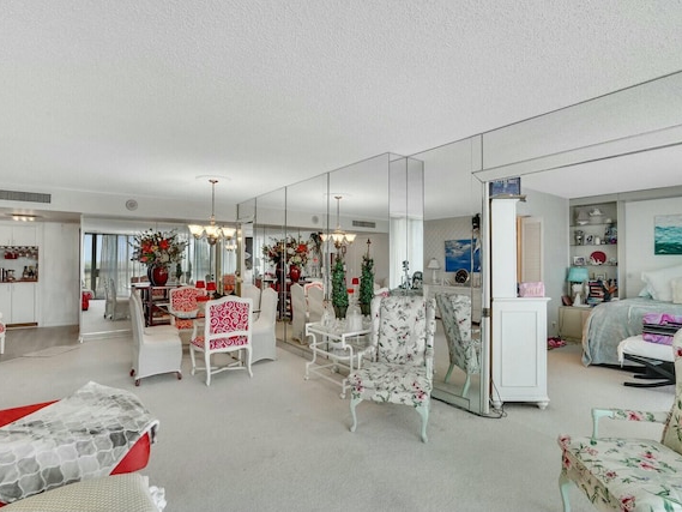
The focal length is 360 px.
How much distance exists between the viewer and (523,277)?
482 cm

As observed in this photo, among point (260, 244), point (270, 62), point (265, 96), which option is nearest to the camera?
point (270, 62)

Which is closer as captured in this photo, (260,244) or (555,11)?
(555,11)

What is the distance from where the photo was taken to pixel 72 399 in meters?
1.76

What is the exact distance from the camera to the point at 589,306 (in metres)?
5.42

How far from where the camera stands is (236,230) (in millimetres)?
7305

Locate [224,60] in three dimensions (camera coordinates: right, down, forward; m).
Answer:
(-0.66, -1.12, 2.08)

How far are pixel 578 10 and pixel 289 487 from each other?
9.51ft

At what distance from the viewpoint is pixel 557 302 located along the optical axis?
5.62 meters

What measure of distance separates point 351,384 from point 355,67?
7.42 ft

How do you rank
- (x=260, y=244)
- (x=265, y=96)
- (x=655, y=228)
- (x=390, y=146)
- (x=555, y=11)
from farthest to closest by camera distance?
1. (x=260, y=244)
2. (x=655, y=228)
3. (x=390, y=146)
4. (x=265, y=96)
5. (x=555, y=11)

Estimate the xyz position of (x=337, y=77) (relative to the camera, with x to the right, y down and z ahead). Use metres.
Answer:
(-0.02, -1.12, 2.27)

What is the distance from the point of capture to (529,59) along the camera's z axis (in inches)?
79.5

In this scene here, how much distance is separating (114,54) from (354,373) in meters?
2.67

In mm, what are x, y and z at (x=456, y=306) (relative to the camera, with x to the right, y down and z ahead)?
(1108, 485, 3455)

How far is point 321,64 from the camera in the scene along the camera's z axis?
6.94 feet

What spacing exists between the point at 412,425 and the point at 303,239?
11.4ft

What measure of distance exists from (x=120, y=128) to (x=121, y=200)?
3.76m

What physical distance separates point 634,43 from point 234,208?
6770mm

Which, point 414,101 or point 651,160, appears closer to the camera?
point 414,101

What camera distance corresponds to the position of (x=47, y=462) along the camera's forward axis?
4.36 ft

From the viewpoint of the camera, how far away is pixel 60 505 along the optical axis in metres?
1.04

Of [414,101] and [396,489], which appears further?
[414,101]
